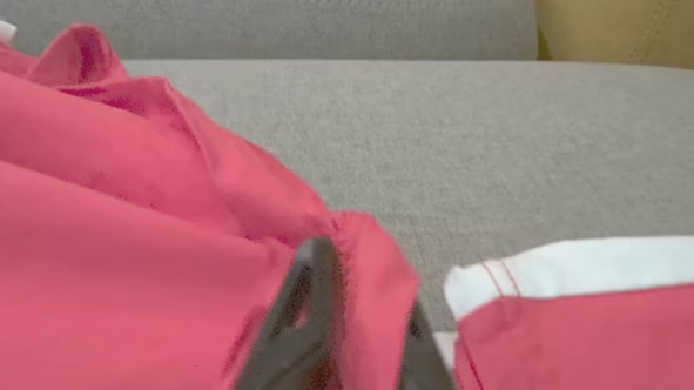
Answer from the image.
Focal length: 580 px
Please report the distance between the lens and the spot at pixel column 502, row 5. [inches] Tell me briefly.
Looking through the camera, the spot at pixel column 502, row 5 is about 16.5 in away.
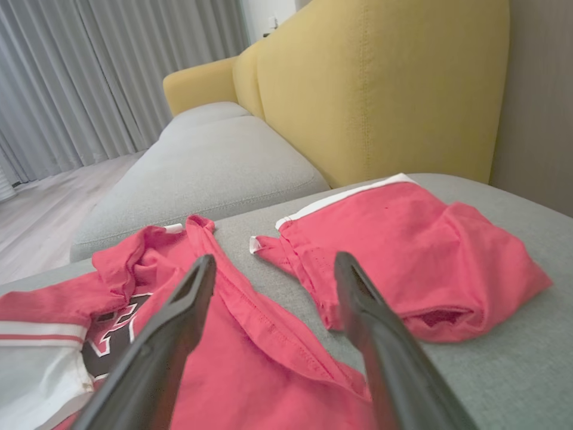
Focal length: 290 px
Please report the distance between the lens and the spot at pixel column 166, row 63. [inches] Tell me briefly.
Looking through the camera, the spot at pixel column 166, row 63 is about 124.0 in away.
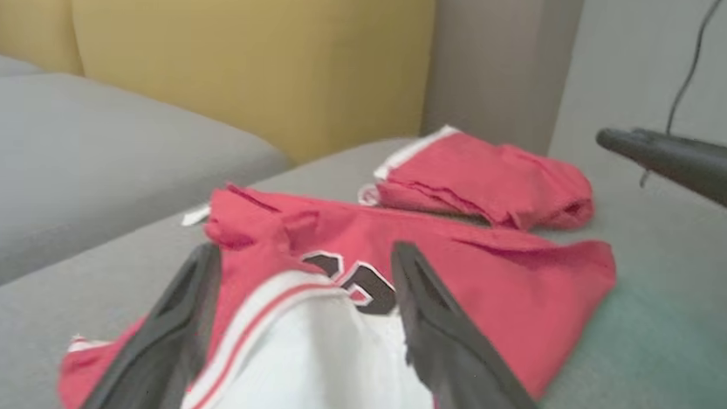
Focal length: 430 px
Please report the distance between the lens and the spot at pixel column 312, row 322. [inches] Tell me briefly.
Looking through the camera, the spot at pixel column 312, row 322 is about 7.2 in away.
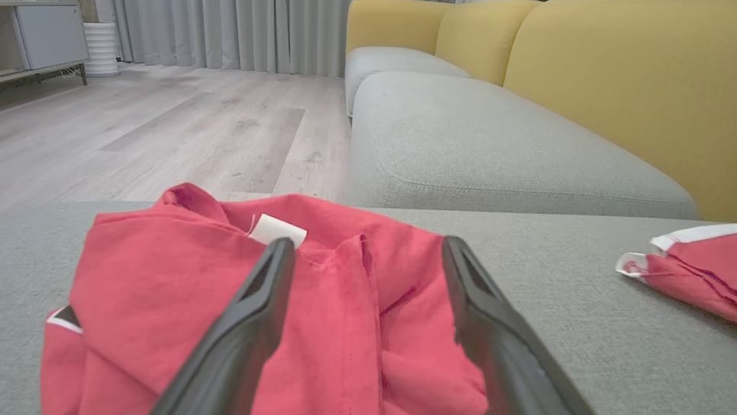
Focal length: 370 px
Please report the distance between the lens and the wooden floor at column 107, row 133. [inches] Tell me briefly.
Looking through the camera, the wooden floor at column 107, row 133 is about 62.2 in away.
